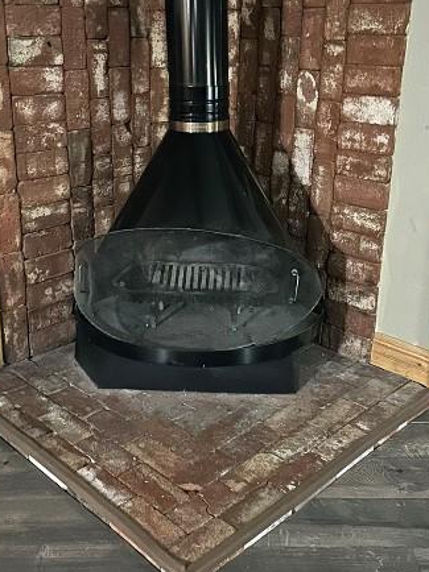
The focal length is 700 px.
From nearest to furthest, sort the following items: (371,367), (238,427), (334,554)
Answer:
(334,554) < (238,427) < (371,367)

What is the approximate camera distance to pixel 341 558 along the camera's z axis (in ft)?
5.52

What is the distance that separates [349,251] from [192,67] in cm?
84

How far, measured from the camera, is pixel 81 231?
250 centimetres

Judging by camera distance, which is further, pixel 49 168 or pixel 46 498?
pixel 49 168

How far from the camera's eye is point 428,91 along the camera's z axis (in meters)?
2.13

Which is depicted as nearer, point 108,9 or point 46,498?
point 46,498

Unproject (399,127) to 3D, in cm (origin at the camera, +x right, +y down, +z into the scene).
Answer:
(59, -51, 222)

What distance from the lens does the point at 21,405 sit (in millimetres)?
2196

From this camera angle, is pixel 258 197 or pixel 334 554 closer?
pixel 334 554

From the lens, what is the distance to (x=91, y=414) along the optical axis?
2.16m

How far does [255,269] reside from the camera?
7.29 feet

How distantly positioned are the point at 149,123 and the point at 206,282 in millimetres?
732

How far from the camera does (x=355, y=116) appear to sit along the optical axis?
7.55ft

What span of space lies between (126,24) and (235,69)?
47 centimetres

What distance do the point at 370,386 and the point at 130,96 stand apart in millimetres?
1310

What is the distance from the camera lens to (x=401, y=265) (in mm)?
2350

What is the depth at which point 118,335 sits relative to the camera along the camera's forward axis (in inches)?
85.2

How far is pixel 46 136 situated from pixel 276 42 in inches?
34.9

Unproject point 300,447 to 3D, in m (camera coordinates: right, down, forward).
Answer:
(0.24, 0.45, 2.02)

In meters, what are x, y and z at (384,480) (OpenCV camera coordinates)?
(0.46, 0.52, 1.94)

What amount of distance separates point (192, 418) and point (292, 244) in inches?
25.4

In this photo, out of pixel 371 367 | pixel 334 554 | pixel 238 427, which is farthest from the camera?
pixel 371 367
